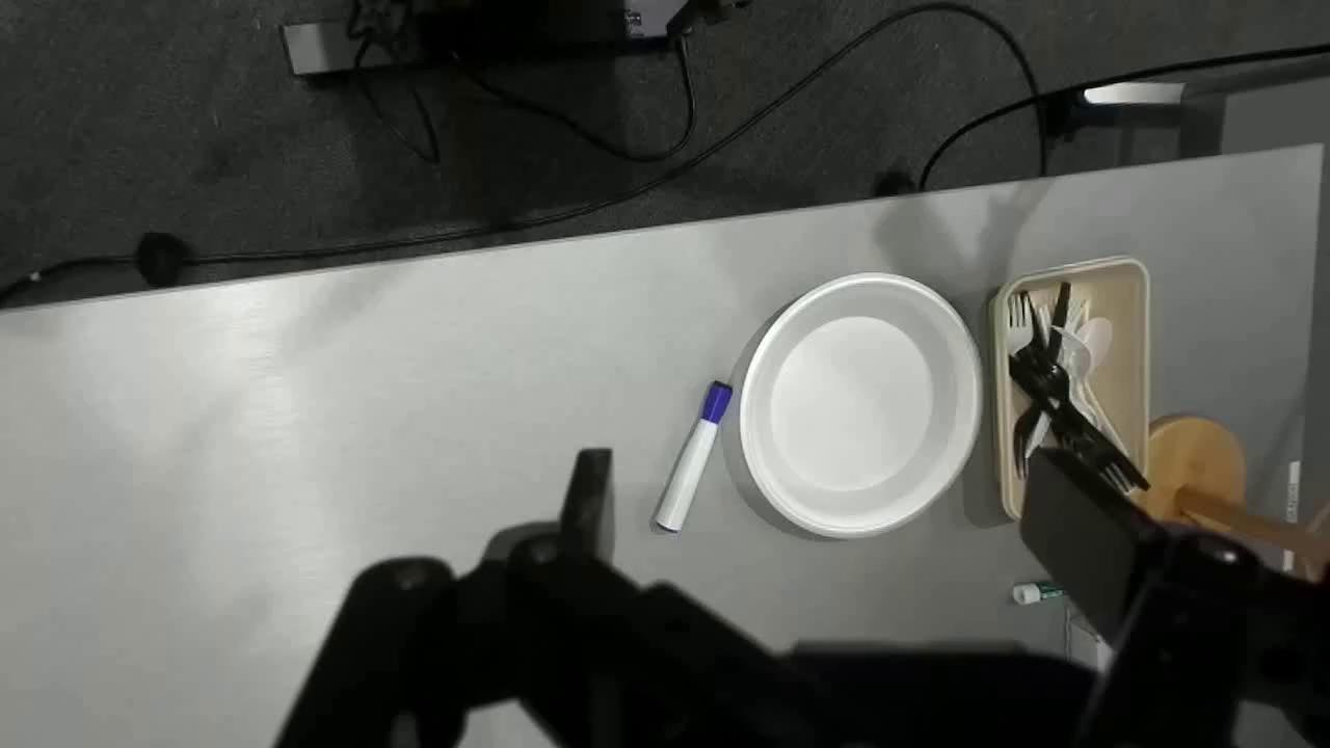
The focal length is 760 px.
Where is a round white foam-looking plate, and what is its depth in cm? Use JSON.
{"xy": [860, 403], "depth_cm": 66.5}
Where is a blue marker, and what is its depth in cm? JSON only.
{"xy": [681, 489], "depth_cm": 63.0}
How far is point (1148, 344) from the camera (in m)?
0.67
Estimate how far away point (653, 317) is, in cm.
60.5
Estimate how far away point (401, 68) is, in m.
1.19
